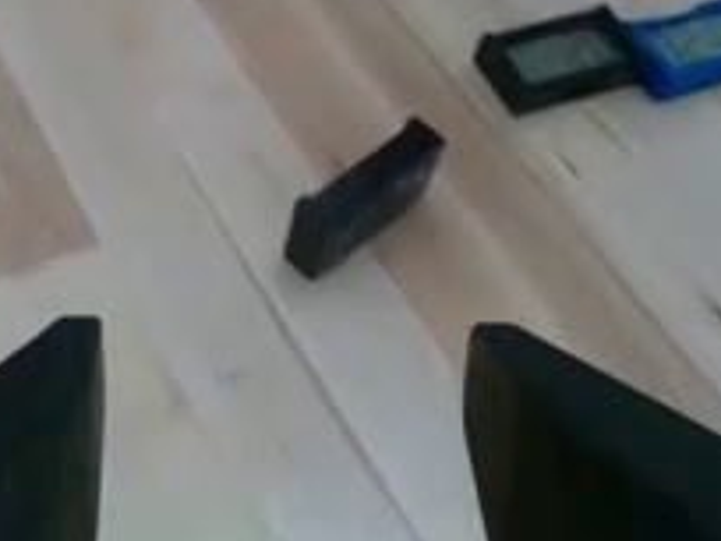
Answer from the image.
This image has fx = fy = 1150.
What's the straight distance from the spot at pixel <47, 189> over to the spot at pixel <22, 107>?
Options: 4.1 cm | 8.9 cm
4.1 cm

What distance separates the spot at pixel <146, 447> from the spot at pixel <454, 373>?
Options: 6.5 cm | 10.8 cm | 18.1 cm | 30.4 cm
10.8 cm

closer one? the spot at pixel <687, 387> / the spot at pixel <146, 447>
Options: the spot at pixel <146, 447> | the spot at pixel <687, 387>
the spot at pixel <146, 447>

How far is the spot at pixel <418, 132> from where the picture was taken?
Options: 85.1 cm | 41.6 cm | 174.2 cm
41.6 cm

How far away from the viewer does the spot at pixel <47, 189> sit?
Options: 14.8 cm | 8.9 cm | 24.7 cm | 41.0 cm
41.0 cm

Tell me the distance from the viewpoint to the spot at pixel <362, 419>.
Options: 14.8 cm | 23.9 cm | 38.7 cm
38.7 cm

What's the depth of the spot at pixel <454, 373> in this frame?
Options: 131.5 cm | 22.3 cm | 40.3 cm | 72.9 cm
40.3 cm

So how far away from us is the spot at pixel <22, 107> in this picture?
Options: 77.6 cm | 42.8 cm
42.8 cm

